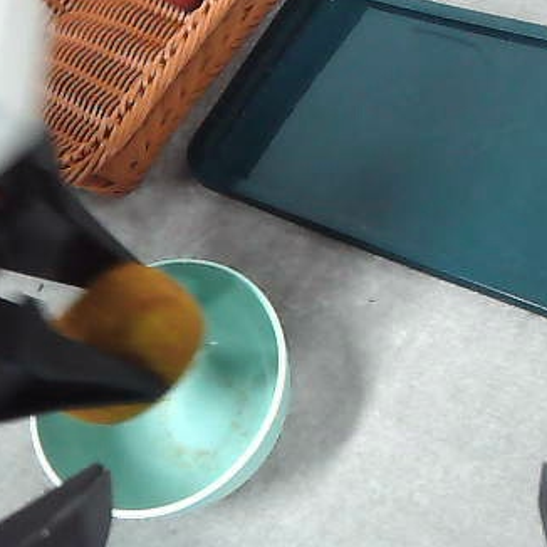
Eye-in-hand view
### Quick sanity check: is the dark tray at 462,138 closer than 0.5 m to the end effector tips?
Yes

